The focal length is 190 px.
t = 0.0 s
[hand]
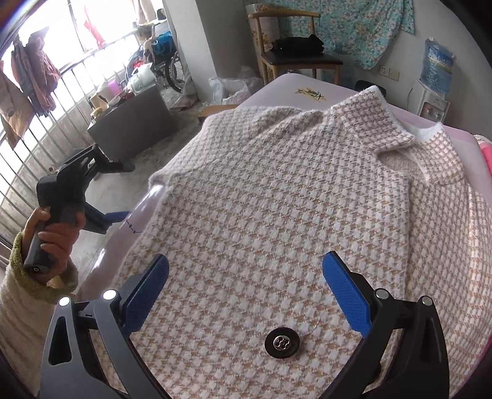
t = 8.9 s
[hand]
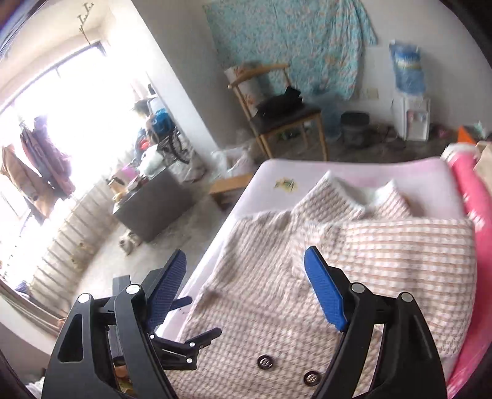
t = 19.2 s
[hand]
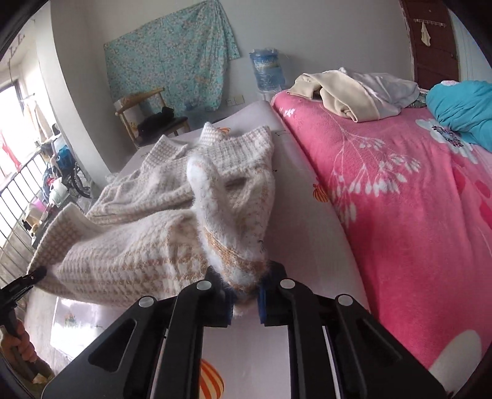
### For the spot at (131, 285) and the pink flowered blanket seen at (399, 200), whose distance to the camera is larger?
The pink flowered blanket seen at (399, 200).

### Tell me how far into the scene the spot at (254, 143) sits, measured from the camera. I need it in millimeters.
356 mm.

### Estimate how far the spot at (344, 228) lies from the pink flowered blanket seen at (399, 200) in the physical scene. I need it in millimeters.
86 mm.

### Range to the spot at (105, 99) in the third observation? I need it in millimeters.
1281 mm.

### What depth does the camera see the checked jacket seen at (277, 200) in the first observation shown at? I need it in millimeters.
192 mm.

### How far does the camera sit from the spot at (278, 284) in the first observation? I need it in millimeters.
150 mm.

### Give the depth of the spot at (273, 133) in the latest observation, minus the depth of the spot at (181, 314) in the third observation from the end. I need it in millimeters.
260 mm.

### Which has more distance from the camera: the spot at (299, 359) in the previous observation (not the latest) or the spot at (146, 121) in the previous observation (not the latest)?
The spot at (146, 121) in the previous observation (not the latest).

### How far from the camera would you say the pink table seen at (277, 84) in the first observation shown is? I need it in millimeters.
382 mm.

